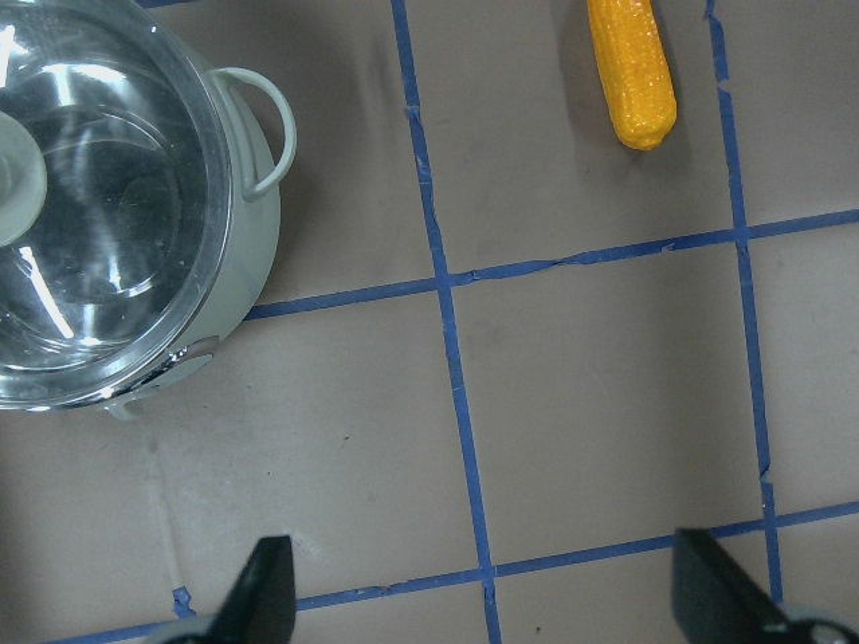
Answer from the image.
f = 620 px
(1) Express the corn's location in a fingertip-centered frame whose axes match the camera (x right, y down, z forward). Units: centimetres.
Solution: (12.5, -23.4, 27.4)
